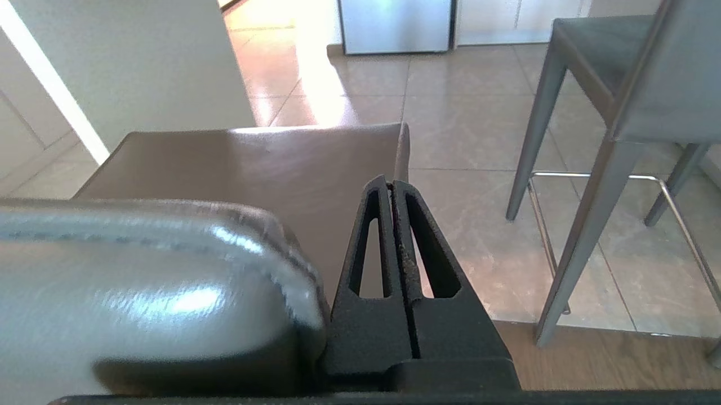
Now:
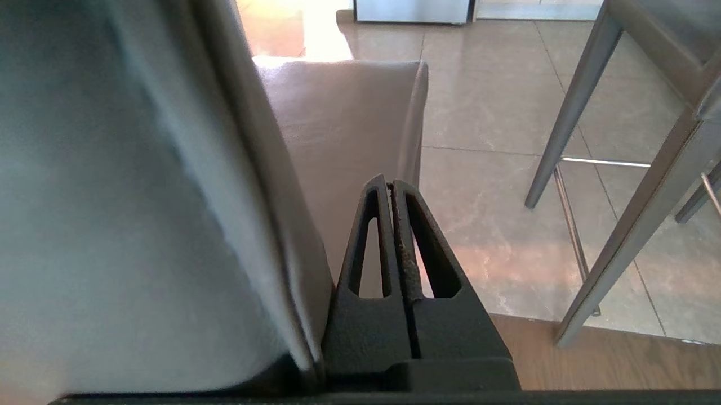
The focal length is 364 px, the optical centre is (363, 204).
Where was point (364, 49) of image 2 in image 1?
[354, 80]
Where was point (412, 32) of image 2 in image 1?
[398, 61]
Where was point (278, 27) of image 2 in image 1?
[272, 62]
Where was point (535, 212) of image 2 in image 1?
[515, 223]
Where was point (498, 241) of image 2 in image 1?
[481, 252]
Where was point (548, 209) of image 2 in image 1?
[527, 220]
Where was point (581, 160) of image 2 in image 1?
[552, 174]
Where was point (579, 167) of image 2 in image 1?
[554, 180]
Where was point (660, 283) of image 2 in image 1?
[631, 283]
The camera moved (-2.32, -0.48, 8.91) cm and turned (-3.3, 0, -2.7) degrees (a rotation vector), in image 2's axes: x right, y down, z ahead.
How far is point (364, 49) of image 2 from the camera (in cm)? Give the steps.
Match in image 1: (354, 80)
Lens distortion: small
Without the rotation = (354, 80) rotated by (3.3, 0, 2.7) degrees = (360, 56)
Disparity in y = 56 − 49 = 7 px, too small to triangulate
Depth ≈ 180.3 cm
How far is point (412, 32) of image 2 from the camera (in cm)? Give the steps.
Match in image 1: (398, 61)
Lens distortion: small
Without the rotation = (398, 61) rotated by (3.3, 0, 2.7) degrees = (406, 38)
Disparity in x = 406 − 412 = -6 px, too small to triangulate
Depth ≈ 192.7 cm
